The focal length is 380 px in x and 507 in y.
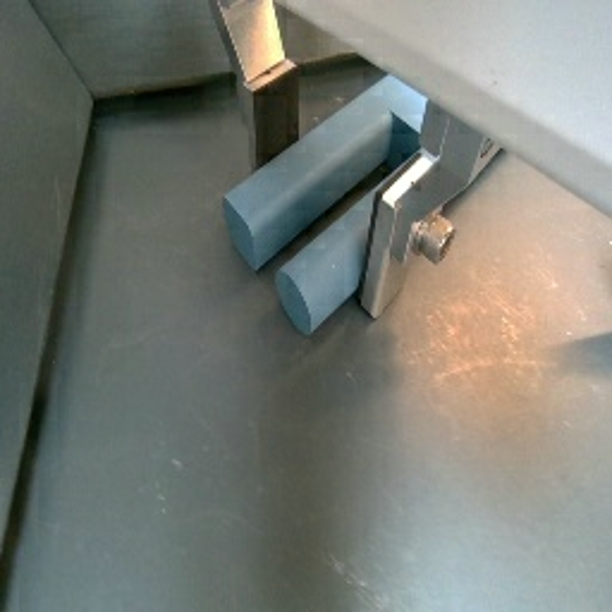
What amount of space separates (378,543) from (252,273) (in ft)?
0.275

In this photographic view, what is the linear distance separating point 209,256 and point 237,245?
12 mm

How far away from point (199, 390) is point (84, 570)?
0.048 m

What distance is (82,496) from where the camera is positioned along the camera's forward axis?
0.364ft

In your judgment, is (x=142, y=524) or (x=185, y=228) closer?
(x=142, y=524)

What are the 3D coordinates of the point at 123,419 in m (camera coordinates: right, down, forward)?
(-0.057, 0.027, 0.121)

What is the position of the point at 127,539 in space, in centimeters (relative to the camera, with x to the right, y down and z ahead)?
(-4.9, 4.9, 10.5)

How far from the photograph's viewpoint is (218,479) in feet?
0.369

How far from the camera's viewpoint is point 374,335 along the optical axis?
0.133 m

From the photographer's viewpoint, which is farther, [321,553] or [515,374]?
[515,374]

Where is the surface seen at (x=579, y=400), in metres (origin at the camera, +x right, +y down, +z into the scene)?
(0.091, 0.022, 0.121)

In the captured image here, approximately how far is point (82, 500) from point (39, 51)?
0.155 m

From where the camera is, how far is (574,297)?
5.45 inches

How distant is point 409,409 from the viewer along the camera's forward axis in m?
0.121

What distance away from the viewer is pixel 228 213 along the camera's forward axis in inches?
5.85

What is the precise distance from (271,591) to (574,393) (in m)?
0.107

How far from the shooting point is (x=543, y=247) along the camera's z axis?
15.0cm

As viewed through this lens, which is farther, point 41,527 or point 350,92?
point 350,92

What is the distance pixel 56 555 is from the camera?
0.104m

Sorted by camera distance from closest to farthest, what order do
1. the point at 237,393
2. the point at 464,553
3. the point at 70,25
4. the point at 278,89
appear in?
1. the point at 464,553
2. the point at 237,393
3. the point at 278,89
4. the point at 70,25

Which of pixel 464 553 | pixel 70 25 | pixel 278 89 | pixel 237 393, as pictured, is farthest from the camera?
pixel 70 25

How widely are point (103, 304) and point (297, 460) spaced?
3.41 inches

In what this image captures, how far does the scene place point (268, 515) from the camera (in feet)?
0.353
